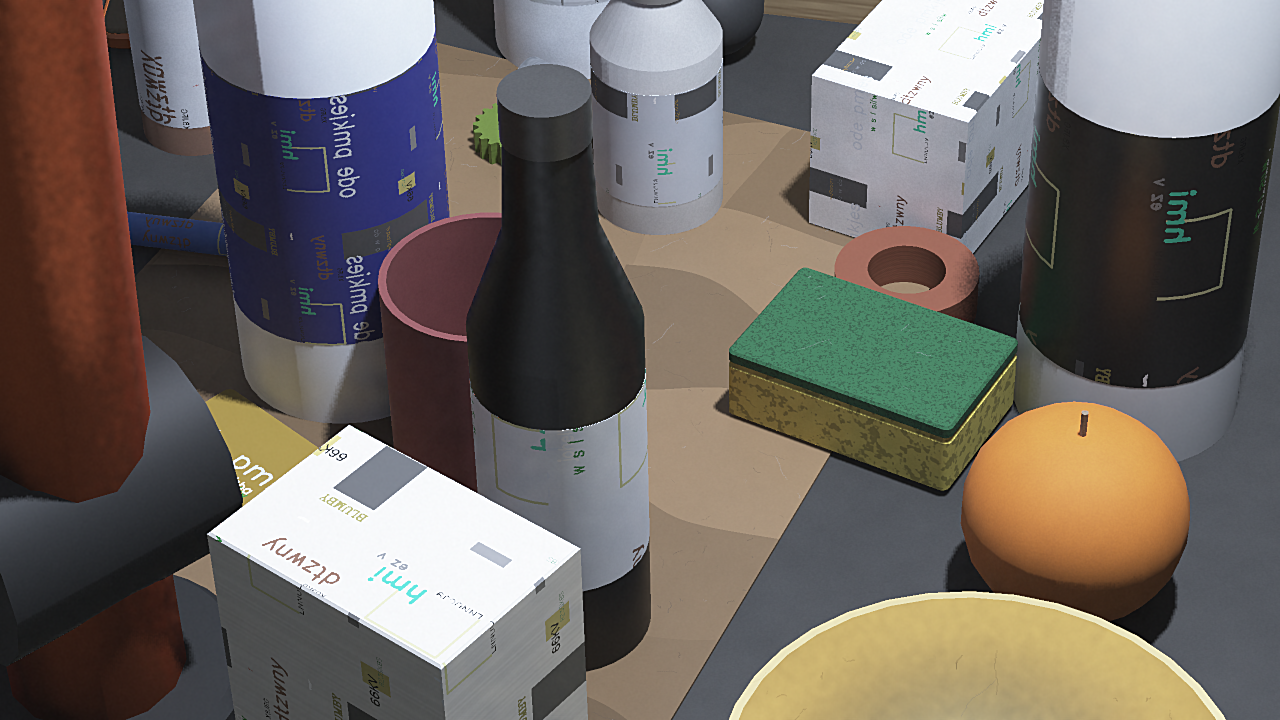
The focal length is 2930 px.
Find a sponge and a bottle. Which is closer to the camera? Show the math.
Sponge: at (872, 377), depth ≈ 112.2 cm
Bottle: at (563, 360), depth ≈ 96.1 cm
Comparison: 96.1 < 112.2
Answer: bottle
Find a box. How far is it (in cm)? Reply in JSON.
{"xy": [926, 118], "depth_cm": 118.7}
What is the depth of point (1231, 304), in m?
1.096
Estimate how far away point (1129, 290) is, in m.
1.078
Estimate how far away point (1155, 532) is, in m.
1.024
